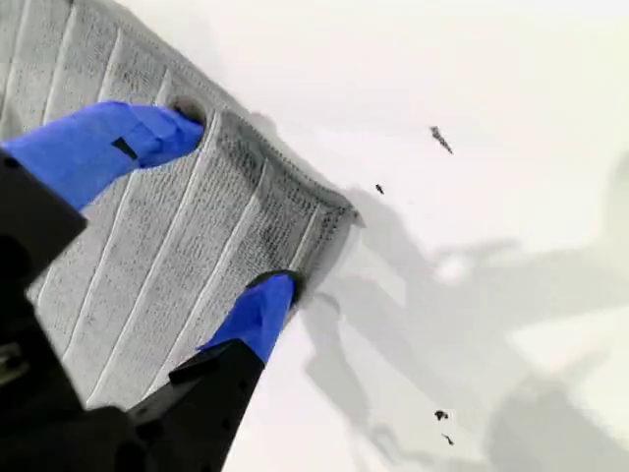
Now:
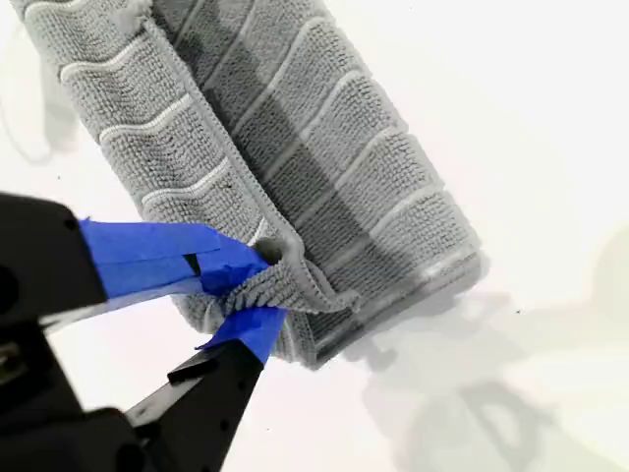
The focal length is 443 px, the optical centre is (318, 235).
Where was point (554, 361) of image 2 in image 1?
out of view
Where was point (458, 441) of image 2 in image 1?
out of view
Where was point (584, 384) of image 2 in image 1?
out of view
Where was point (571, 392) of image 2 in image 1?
out of view
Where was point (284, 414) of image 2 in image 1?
out of view
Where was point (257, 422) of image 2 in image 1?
out of view
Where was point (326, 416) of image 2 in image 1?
out of view
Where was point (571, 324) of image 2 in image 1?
out of view
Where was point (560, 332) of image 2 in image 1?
out of view
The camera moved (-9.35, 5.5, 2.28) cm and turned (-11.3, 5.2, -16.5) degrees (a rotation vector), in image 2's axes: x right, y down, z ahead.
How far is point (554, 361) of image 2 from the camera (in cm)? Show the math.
In image 1: out of view, so can't triangulate
Estimated depth ≈ 16.8 cm
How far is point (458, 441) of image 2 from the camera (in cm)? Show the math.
In image 1: out of view, so can't triangulate
Estimated depth ≈ 19.3 cm
